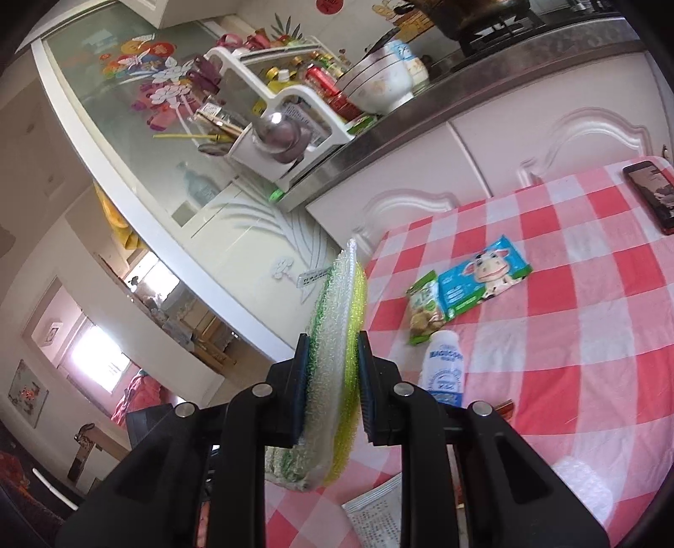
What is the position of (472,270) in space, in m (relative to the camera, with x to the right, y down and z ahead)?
(0.164, -0.005, 0.273)

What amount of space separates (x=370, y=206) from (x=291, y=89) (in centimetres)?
29.0

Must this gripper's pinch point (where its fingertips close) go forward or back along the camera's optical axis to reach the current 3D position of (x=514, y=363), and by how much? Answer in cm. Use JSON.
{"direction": "forward", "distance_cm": 4.9}

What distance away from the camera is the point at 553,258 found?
0.676 feet

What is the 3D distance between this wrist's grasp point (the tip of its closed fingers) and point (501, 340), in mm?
179

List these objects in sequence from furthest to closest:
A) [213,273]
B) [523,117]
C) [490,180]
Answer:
[213,273]
[490,180]
[523,117]

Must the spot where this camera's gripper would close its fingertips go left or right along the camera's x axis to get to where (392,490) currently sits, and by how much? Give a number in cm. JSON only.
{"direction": "right", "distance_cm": 5.1}

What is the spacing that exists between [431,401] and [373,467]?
0.199 meters

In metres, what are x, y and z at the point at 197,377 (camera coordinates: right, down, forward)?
(-1.317, 0.990, 2.109)

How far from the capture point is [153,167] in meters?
0.483

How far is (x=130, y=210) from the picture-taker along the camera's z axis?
416 mm

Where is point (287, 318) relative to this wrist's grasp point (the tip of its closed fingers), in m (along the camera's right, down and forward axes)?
(-0.120, 0.077, 0.528)

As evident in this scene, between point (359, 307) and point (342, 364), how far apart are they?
0.039 metres

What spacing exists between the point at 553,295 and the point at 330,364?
0.234m

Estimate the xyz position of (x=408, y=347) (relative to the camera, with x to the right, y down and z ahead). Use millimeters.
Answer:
(89, 87, 290)

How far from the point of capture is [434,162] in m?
0.383

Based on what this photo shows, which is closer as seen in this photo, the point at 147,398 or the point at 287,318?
the point at 287,318

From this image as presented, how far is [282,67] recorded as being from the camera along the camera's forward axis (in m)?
0.490

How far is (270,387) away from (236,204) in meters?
0.621

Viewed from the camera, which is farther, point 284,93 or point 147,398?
point 147,398

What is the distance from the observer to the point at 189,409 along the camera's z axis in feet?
0.211

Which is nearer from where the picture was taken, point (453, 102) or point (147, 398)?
point (453, 102)

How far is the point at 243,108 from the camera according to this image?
419 millimetres

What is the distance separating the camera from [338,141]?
43.1 cm

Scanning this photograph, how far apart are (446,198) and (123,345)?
260.3 cm

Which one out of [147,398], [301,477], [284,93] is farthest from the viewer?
[147,398]

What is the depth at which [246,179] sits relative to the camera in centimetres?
63.3
